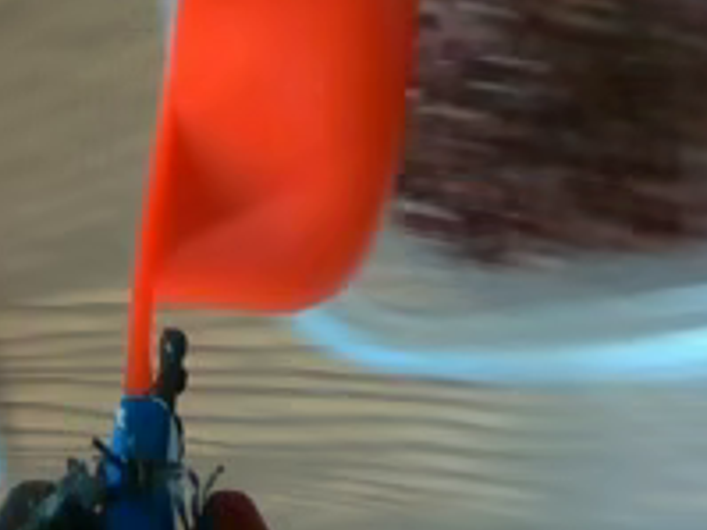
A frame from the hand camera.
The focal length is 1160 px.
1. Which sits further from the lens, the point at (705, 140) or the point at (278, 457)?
That's the point at (278, 457).
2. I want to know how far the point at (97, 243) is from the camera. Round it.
Roughly 37 cm.
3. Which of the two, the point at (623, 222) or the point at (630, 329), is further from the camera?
That would be the point at (623, 222).
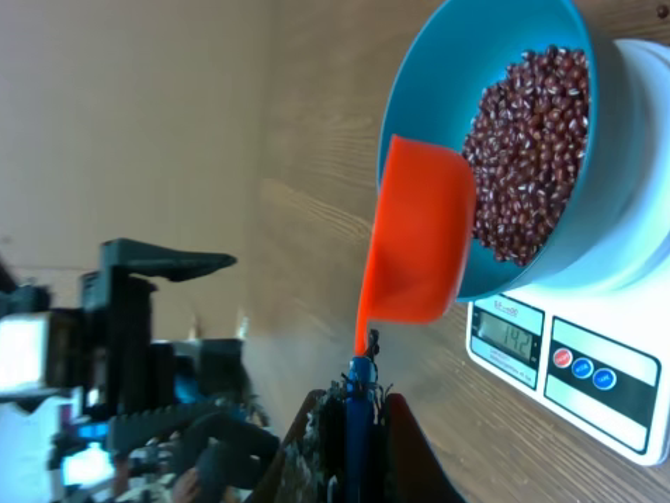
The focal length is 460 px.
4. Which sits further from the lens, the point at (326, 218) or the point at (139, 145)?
That's the point at (139, 145).
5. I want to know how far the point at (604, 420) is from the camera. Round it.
Roughly 24 cm.
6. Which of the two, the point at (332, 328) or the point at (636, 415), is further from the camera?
That would be the point at (332, 328).
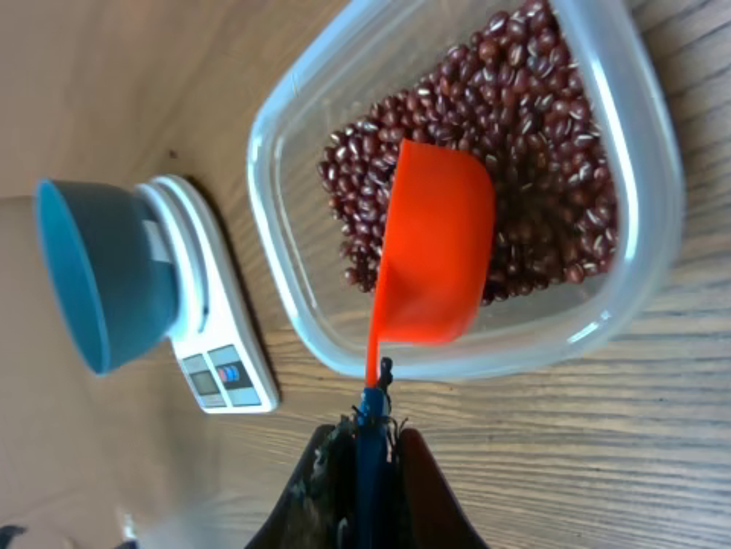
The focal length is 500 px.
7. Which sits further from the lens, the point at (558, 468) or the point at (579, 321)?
That's the point at (558, 468).
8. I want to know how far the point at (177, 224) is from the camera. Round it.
Roughly 39 cm.
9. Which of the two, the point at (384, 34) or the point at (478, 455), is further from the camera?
That would be the point at (478, 455).
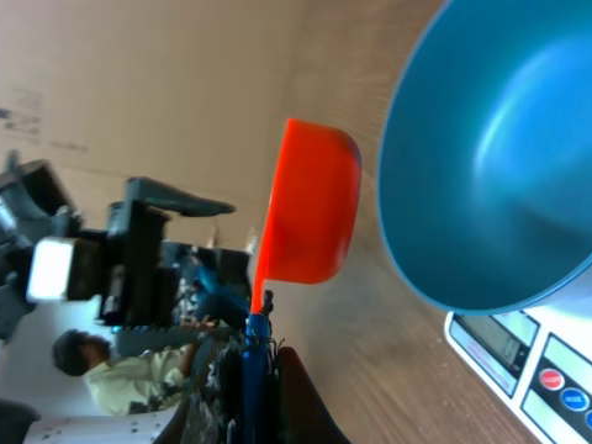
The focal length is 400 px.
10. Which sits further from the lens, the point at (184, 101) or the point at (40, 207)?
That's the point at (184, 101).
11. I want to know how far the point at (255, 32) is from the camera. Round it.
Roughly 86 cm.
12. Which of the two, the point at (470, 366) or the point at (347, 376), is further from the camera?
That would be the point at (347, 376).
